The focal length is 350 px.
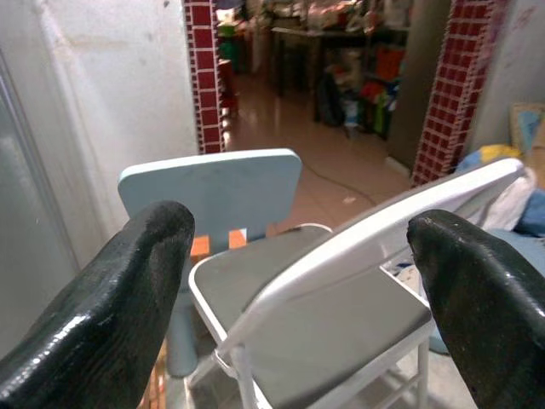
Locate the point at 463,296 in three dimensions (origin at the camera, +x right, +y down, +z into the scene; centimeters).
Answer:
(4.2, 2.1, 7.5)

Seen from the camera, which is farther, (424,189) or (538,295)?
(424,189)

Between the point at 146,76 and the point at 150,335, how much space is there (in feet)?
3.083

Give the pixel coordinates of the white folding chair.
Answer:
(358,255)

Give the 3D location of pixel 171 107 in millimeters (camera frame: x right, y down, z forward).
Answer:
(-276, -255, 938)

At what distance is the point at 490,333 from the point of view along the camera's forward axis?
0.067 m

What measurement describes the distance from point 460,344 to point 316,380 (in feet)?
1.706

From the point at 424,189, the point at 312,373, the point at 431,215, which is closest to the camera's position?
the point at 431,215

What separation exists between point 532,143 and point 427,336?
36.09 inches

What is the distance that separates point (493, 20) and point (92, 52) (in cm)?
116.3

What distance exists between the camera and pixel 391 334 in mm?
601

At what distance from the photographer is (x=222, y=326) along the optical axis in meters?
0.606

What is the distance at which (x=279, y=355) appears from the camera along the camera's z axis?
567 millimetres

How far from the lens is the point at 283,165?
0.733 meters

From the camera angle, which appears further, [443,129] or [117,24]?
[443,129]

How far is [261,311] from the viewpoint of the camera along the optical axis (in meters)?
0.294

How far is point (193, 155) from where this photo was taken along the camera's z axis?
102.0 centimetres

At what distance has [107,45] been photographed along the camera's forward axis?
2.748 ft
